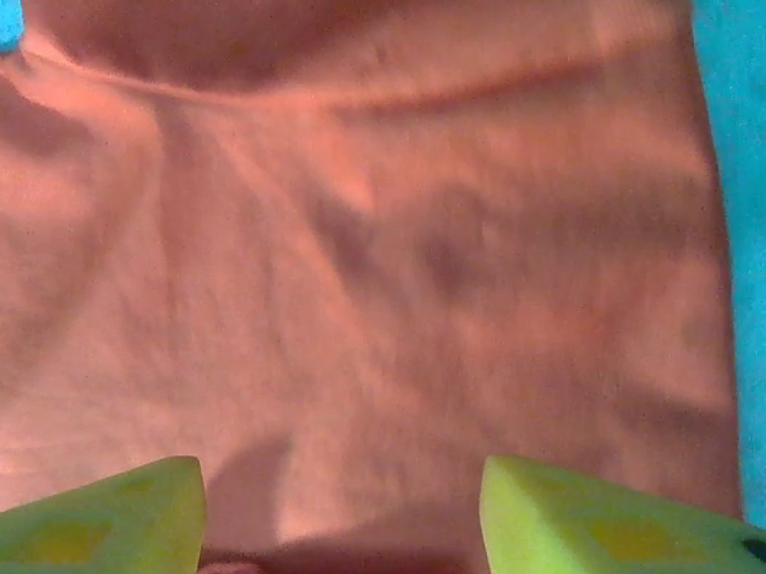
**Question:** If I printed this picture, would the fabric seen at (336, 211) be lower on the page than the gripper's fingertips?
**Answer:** no

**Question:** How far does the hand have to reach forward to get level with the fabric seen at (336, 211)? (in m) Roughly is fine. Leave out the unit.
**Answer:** 0.08

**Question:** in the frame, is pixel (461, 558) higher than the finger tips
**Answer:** no

